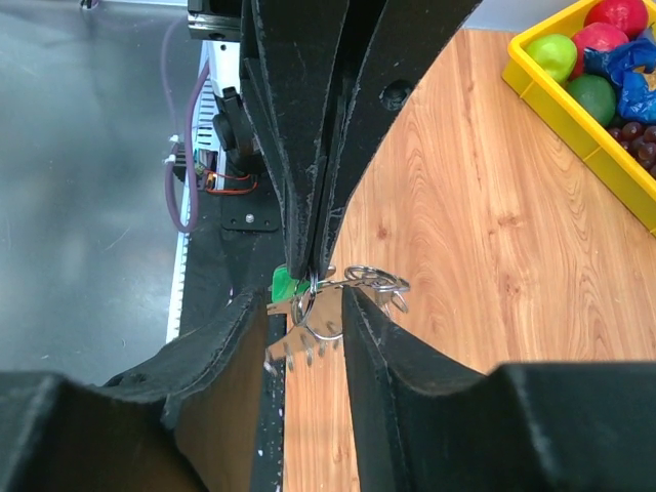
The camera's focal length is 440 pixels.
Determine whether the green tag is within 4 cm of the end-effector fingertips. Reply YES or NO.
YES.
